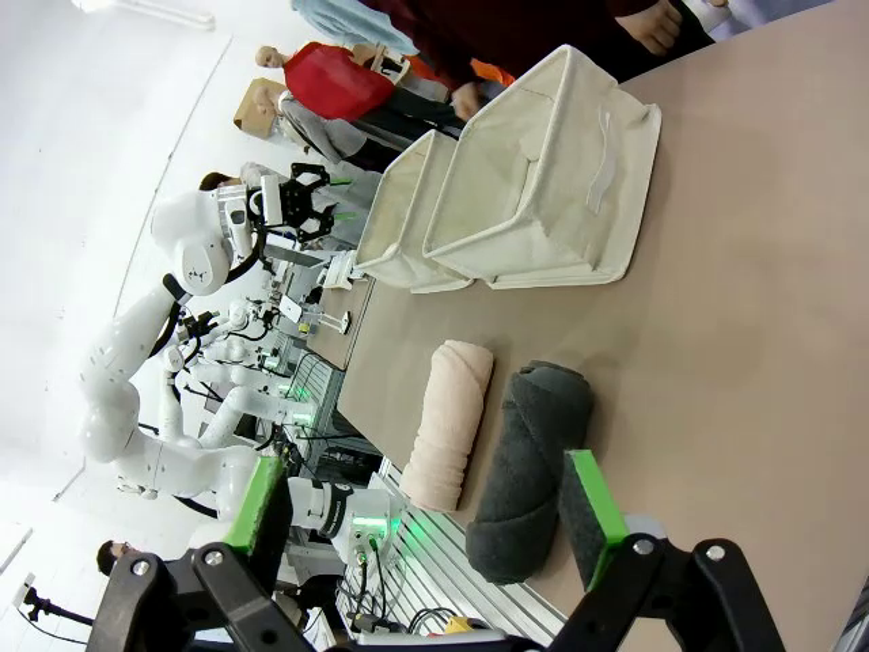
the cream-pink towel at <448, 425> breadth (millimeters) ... 73
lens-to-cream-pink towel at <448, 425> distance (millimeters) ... 593
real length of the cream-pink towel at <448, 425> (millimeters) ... 212
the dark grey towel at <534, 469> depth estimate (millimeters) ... 415
